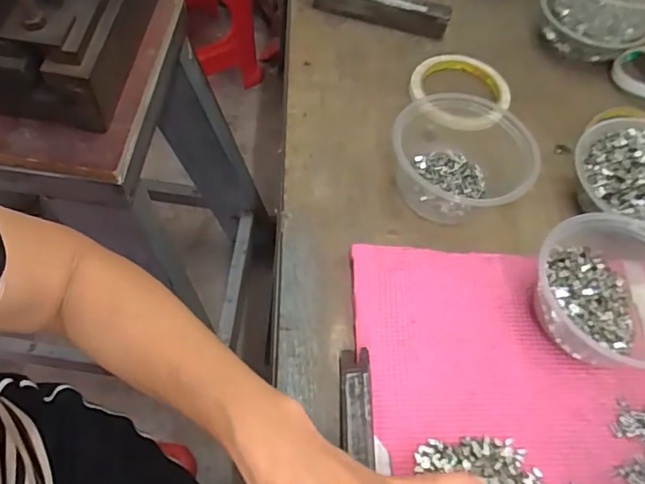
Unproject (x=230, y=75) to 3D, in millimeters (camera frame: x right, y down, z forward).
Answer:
(-257, -457, 1430)

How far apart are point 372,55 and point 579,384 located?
0.37m

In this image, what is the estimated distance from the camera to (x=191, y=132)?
0.82 m

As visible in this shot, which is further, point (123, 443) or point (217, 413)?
point (123, 443)

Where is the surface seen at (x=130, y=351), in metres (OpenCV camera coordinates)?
(-0.120, 0.068, 0.320)

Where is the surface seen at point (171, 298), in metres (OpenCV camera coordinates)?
(-0.105, 0.039, 0.355)

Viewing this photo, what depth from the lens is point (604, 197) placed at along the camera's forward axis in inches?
18.03

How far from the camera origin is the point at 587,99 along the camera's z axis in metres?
0.58

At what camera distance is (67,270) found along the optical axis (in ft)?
1.08

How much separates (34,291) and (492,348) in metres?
0.33

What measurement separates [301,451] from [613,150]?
1.179 feet

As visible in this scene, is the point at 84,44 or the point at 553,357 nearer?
the point at 553,357

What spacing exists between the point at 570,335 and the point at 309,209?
0.726 feet

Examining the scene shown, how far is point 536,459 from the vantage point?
37.9cm

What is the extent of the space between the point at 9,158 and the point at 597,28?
61.3cm

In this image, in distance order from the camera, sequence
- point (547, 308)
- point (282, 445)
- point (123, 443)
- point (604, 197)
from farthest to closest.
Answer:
point (123, 443)
point (604, 197)
point (547, 308)
point (282, 445)

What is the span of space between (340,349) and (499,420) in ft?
0.39

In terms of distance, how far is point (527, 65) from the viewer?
1.983ft

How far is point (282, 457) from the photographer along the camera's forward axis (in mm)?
287

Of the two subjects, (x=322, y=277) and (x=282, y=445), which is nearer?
(x=282, y=445)

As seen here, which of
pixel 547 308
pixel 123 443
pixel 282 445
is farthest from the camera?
pixel 123 443

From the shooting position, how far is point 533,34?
61.8cm

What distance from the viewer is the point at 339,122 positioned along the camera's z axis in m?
0.53
